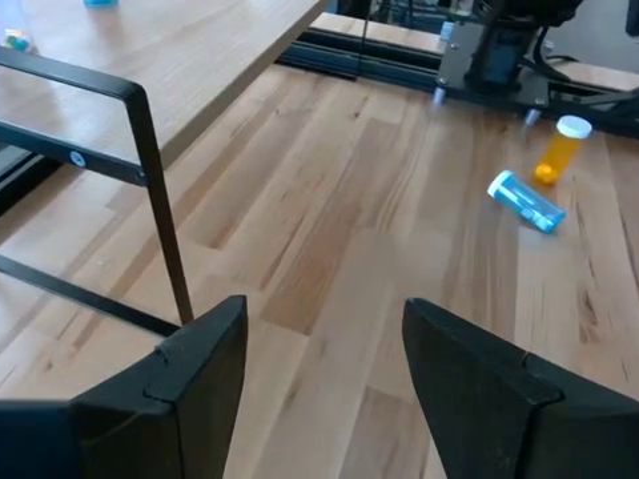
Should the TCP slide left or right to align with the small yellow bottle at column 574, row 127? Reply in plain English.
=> From the hand's current position, the small yellow bottle at column 574, row 127 is to the right.
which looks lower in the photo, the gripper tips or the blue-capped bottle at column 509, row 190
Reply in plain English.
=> In the photo, the gripper tips appear lower than the blue-capped bottle at column 509, row 190.
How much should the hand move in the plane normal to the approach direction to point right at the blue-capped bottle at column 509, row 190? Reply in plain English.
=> The alignment correction needed for the blue-capped bottle at column 509, row 190 in gripper coordinates is 17.8 centimetres right and 3.0 centimetres down.
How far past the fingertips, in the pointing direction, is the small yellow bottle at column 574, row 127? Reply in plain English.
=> The approach-axis offset between the TCP and the small yellow bottle at column 574, row 127 is 29.1 centimetres.
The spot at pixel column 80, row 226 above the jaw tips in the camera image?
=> Yes.
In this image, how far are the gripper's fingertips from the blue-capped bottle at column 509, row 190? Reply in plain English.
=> The gap from the gripper tips to the blue-capped bottle at column 509, row 190 is around 32.9 centimetres.
